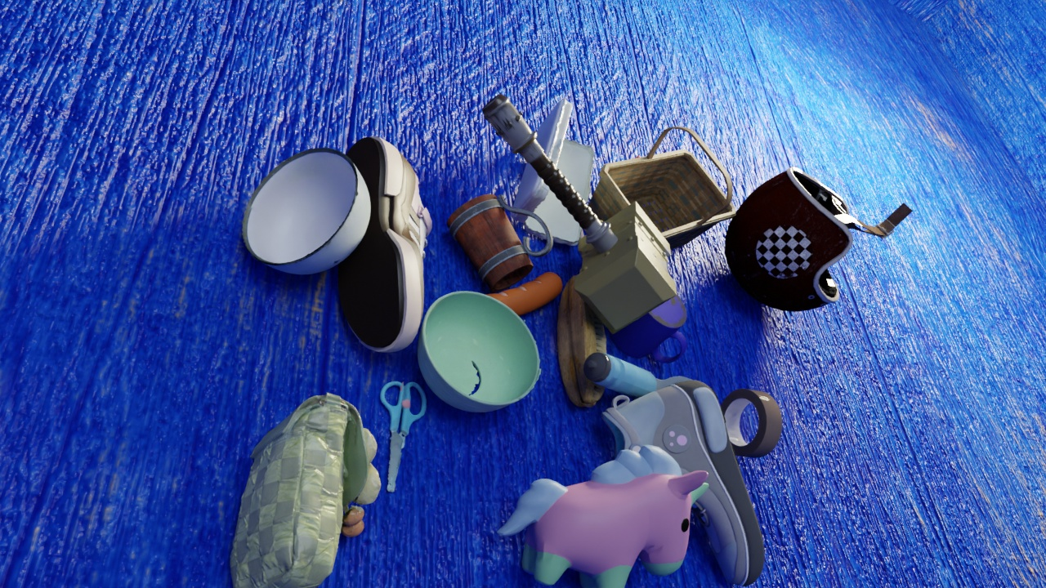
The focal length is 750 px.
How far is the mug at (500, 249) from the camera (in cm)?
100.8
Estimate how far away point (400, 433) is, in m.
0.811
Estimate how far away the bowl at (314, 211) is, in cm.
86.2
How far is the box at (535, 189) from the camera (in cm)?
113.2
